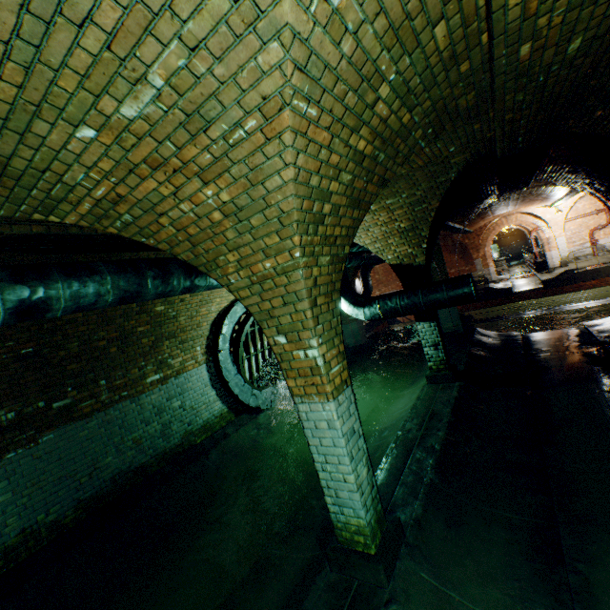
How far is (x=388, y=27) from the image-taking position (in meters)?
1.78

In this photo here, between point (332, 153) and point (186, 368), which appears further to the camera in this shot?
point (186, 368)

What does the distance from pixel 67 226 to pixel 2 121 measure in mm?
1916

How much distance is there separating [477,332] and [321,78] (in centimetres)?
1106

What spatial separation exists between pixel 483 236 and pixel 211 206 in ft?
83.3

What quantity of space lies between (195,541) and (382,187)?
19.5 ft

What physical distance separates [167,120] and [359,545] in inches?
157

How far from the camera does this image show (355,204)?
9.94 feet

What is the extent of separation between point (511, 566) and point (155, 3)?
5.08 m

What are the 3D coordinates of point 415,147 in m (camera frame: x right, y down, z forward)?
(1.20, -1.71, 3.31)

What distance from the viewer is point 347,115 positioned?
2135 mm

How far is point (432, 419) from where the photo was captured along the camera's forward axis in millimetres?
5645

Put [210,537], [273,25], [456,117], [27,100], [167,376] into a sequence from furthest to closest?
[167,376], [210,537], [456,117], [27,100], [273,25]

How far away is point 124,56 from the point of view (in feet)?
4.99

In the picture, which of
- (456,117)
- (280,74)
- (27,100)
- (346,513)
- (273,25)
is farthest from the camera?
(456,117)

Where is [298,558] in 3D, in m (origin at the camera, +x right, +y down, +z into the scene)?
(-0.08, 3.16, 3.81)

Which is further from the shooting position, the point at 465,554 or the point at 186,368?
the point at 186,368

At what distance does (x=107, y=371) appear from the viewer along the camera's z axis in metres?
5.83

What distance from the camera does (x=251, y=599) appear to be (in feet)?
11.5

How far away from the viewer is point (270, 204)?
226 cm

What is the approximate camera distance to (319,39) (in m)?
1.56

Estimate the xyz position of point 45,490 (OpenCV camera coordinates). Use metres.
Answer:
(-4.12, 2.94, 4.84)

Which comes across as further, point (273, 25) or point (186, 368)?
point (186, 368)
